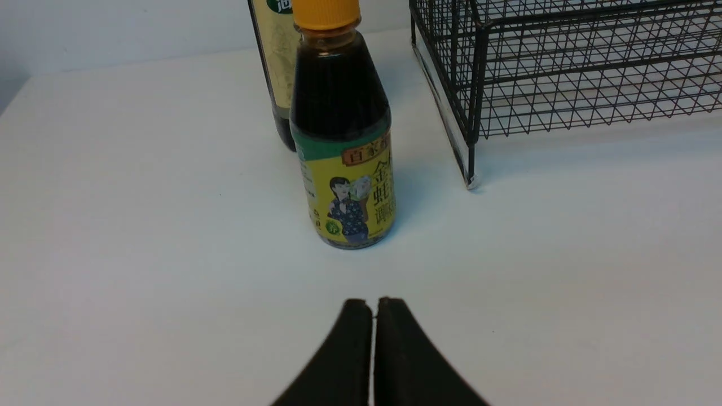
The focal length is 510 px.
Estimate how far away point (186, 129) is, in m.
0.445
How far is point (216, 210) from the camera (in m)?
0.365
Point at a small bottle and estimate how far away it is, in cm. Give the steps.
Pixel: (343, 140)
Endpoints: (290, 126), (391, 121)
Span in the image = sqrt((391 - 290)^2 + (126 - 121)^2) = 101 px
Real span: about 5.5 cm
Depth = focal length * real span / span in the image = 510 * 5.5 / 101 = 27.8 cm
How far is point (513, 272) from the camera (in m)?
0.309
